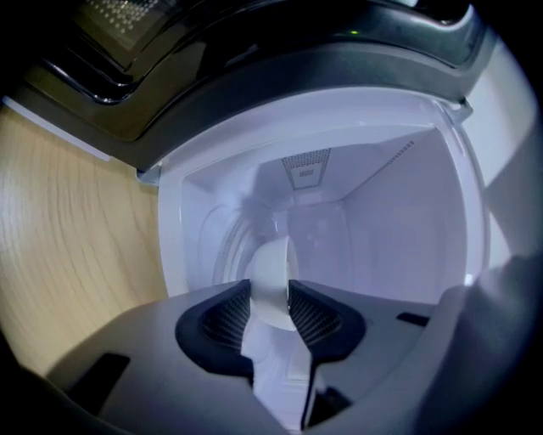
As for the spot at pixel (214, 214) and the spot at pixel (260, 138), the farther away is the spot at pixel (214, 214).
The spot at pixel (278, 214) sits 12.9 in from the camera.
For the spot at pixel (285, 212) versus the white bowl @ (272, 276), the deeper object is the spot at pixel (285, 212).
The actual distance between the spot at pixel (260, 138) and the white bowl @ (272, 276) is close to 4.2 in.
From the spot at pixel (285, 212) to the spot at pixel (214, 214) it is 9.2 in.
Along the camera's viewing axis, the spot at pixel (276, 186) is 8.3 in out.
